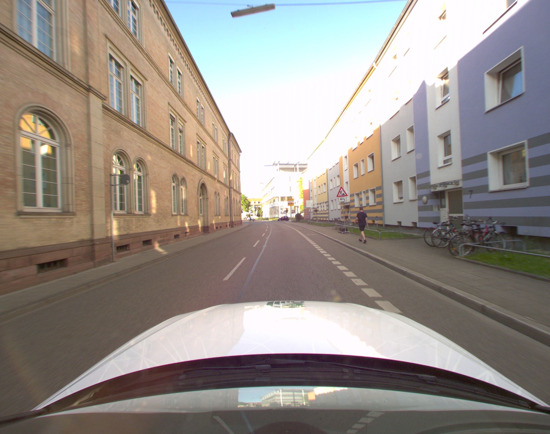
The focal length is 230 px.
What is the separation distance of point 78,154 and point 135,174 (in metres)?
4.00

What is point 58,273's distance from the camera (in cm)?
658

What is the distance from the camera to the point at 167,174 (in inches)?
564

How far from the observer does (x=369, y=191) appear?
61.8 feet

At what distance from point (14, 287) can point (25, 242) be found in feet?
3.53

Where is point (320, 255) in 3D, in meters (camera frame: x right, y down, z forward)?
(1.67, 1.40, 8.39)

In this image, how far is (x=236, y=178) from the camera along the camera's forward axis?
40.1 m

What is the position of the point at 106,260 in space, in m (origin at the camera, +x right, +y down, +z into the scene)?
(-5.90, 1.49, 8.34)

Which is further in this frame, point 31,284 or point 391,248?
point 391,248

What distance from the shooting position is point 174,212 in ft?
51.3

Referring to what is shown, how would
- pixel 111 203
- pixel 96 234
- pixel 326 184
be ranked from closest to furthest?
pixel 96 234
pixel 111 203
pixel 326 184

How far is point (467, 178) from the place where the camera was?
8700 mm

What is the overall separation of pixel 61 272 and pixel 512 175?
1433 cm

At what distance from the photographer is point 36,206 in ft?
21.7

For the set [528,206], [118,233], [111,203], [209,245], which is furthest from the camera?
[209,245]

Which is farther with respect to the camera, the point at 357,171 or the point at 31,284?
the point at 357,171

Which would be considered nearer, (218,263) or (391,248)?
(218,263)

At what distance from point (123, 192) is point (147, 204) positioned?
4.81 feet

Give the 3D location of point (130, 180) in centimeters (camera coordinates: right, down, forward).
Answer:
(-530, -133, 863)

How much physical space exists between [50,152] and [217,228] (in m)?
19.4

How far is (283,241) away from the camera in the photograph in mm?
13467

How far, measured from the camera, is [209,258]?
29.8 ft

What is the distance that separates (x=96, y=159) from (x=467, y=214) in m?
13.8
